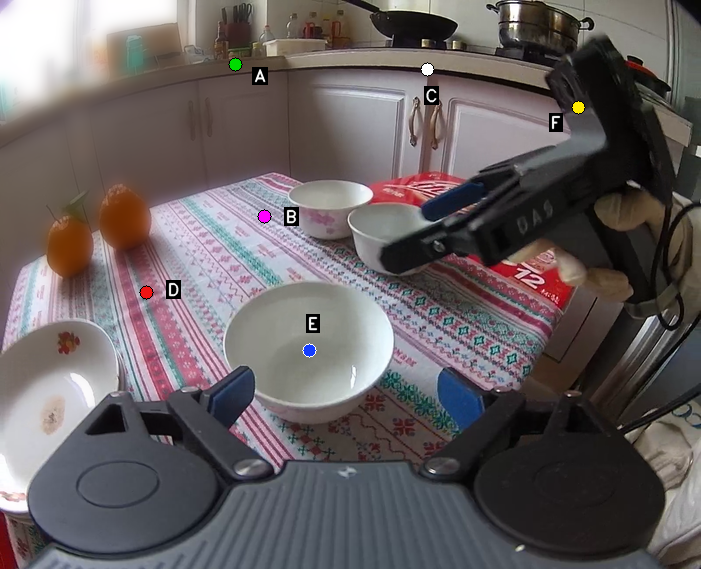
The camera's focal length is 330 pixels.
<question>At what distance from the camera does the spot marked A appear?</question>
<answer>86.9 cm</answer>
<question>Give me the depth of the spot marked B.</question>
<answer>47.8 cm</answer>
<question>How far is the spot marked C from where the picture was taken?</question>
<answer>69.5 cm</answer>
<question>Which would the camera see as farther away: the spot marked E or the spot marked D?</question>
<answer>The spot marked D</answer>
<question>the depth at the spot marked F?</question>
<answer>13.0 cm</answer>
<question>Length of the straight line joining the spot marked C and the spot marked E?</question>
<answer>81.5 cm</answer>
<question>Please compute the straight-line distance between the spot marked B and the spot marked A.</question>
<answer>82.1 cm</answer>
